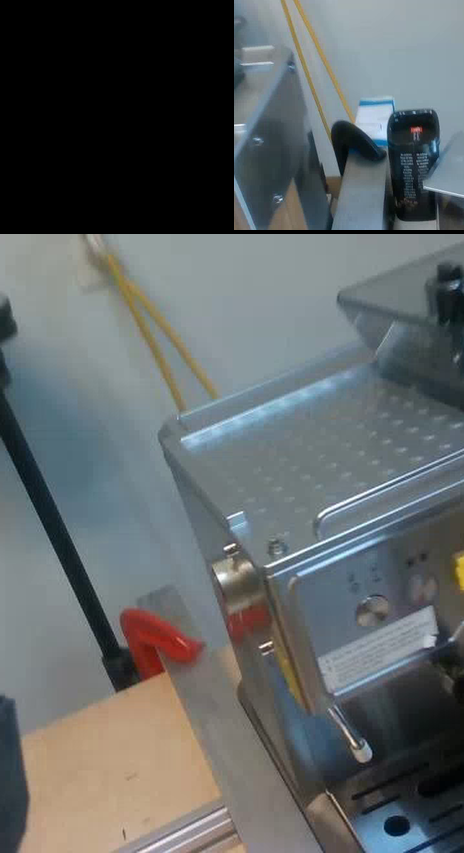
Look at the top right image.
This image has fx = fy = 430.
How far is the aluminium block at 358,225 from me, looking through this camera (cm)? 64.5 cm.
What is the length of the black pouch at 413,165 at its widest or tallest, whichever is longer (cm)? 19.0 cm.
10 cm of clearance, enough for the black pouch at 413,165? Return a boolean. True
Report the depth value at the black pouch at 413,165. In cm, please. 67.9 cm.
